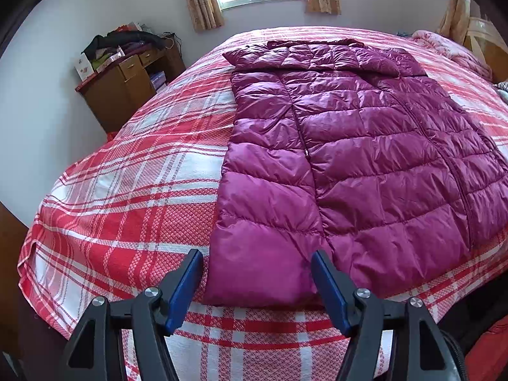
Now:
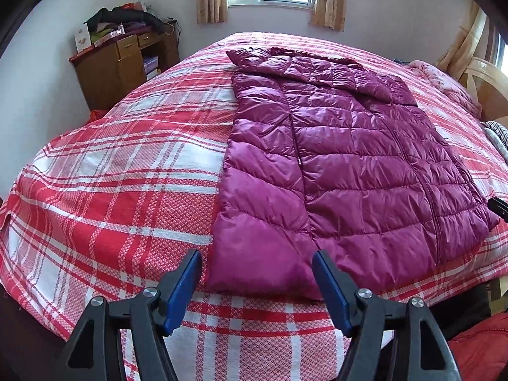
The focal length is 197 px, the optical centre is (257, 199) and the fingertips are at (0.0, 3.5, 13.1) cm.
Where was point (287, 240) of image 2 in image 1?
[293, 244]
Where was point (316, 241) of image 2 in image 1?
[330, 240]
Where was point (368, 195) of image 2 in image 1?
[386, 179]
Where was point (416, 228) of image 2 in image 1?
[444, 210]
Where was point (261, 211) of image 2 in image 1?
[262, 215]
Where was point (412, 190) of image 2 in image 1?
[435, 167]
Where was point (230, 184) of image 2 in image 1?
[228, 189]
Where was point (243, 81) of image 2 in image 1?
[240, 80]
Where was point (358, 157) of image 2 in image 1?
[370, 138]
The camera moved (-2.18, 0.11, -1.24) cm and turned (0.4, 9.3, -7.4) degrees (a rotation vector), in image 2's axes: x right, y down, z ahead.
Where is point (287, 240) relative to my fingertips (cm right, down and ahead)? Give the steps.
Same point in image 1: (293, 244)
Lens distortion: small
With the camera's turn undone = (293, 244) rotated by (-0.4, -9.3, 7.4) degrees = (255, 247)
Disparity in x = 255 - 287 = -32 px
Pixels from centre = 255 - 257 = -2 px
Depth = (focal length × move right - pixels from centre × move ahead) / disparity = (197 × (-2.18) - (-2) × (-1.24)) / (-32) = (-429.46 - 2.48) / (-32) = -431.94 / (-32) = 13.5 cm
Right of the camera = (x - centre x) × depth / focal length = (287 - 257) × 13.5 / 197 = 2.1 cm
Down from the camera = (y - centre y) × depth / focal length = (240 - 199) × 13.5 / 197 = 2.8 cm
Offset = (right, down, depth) - fingertips = (2.1, 2.8, 13.5) - (0.0, 3.5, 13.1) = (2.1, -0.7, 0.4) cm
If I closed now, would that point be between the fingertips? maybe
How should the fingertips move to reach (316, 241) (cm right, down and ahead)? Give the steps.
Same point in image 1: (330, 240)
Lens distortion: small
With the camera's turn undone = (330, 240) rotated by (-0.4, -9.3, 7.4) degrees = (290, 246)
Disparity in x = 290 - 316 = -26 px
Pixels from centre = 290 - 257 = 33 px
Depth = (focal length × move right - pixels from centre × move ahead) / disparity = (197 × (-2.18) - 33 × (-1.24)) / (-26) = (-429.46 - (-40.92)) / (-26) = -388.54 / (-26) = 14.9 cm
Right of the camera ≈ 4.7 cm
Down from the camera ≈ 3.3 cm
Offset = (right, down, depth) - fingertips = (4.7, 3.3, 14.9) - (0.0, 3.5, 13.1) = (4.7, -0.2, 1.8) cm
If I closed now, would that point be between the fingertips? no
